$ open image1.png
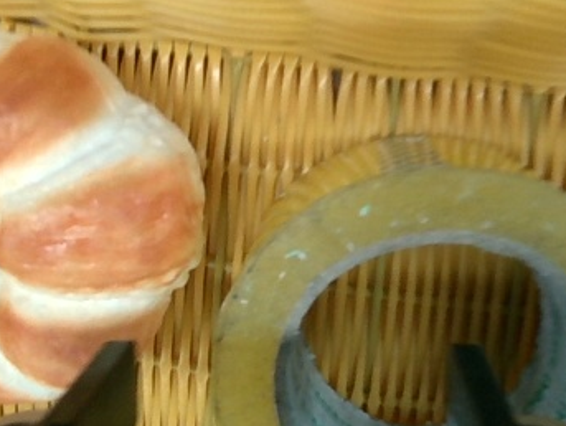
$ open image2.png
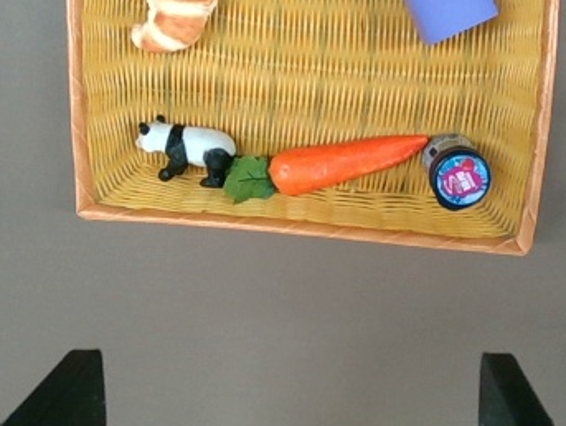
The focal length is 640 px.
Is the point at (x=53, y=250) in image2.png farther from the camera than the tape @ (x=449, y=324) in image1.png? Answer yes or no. yes
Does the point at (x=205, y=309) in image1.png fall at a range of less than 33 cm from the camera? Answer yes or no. yes
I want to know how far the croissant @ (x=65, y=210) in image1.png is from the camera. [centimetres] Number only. 15.0
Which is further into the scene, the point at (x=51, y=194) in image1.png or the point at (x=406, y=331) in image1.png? point at (x=406, y=331) in image1.png
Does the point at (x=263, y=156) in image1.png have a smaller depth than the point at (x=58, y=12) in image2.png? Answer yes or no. yes
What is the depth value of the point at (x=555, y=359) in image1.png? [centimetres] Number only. 18.3
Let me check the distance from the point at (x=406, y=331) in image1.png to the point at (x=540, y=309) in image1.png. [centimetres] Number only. 4.2
